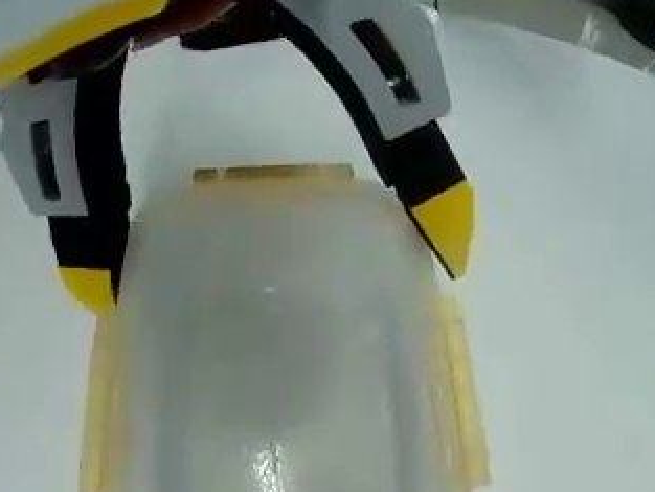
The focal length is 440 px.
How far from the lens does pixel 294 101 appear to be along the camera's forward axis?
324 mm

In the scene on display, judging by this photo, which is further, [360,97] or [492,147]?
[492,147]

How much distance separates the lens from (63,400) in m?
0.18

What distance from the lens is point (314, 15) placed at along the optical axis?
3.58 inches

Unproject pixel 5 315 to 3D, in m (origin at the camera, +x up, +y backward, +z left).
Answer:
(-0.029, -0.202, 0.183)

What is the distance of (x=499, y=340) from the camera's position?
8.43 inches

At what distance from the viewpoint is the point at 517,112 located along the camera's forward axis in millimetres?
352

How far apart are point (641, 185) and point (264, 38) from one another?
14.24 inches

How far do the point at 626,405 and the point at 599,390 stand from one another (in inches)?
0.88

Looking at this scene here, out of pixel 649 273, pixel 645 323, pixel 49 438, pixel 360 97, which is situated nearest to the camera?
pixel 360 97

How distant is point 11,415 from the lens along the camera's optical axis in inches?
6.60

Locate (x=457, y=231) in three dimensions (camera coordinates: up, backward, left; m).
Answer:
(0.006, -0.136, -0.041)

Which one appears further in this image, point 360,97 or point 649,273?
point 649,273

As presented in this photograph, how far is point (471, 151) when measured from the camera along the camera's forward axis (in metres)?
0.31

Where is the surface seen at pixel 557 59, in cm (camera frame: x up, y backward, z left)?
(24.1, -45.1, -27.6)

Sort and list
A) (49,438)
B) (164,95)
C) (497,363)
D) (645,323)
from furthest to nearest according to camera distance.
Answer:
(164,95) → (645,323) → (497,363) → (49,438)

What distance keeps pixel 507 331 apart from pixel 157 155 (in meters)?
0.24

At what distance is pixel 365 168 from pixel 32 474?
0.843ft

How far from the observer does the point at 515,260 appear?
24.8 centimetres

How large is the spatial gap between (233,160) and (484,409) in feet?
0.68

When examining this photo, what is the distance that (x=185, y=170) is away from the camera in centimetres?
27.3

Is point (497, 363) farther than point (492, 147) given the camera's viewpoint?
No

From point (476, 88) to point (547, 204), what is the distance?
5.46 inches
